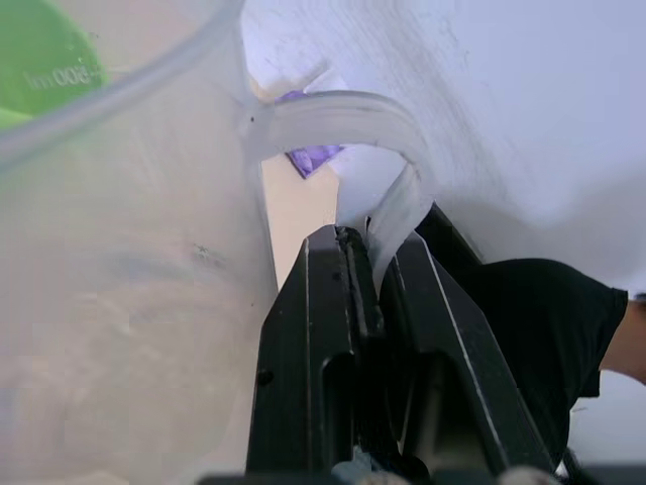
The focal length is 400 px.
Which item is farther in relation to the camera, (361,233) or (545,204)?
(545,204)

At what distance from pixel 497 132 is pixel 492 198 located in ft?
0.591

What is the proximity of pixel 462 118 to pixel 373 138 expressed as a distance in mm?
726

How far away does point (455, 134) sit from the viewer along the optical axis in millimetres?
749

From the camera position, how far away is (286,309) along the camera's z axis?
6.2 cm

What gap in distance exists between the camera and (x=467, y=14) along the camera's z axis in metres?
0.567

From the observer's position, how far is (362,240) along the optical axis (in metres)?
0.075

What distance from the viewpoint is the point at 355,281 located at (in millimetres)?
67

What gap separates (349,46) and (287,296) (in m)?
0.664

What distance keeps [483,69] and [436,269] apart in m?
0.673

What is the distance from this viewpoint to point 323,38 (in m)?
0.630

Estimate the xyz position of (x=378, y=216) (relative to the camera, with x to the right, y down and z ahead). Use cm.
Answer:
(1.0, -0.4, 7.4)

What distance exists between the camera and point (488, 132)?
733 millimetres

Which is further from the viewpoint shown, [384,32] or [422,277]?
[384,32]

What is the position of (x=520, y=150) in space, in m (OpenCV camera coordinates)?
(0.375, -0.170, 0.748)

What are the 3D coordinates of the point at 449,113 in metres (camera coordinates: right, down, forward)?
(0.229, -0.228, 0.714)

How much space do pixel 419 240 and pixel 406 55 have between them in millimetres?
655

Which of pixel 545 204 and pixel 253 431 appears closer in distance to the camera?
pixel 253 431

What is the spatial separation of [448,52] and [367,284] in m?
0.661

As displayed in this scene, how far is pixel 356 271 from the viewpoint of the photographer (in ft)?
0.224

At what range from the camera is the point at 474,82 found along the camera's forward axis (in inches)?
25.70
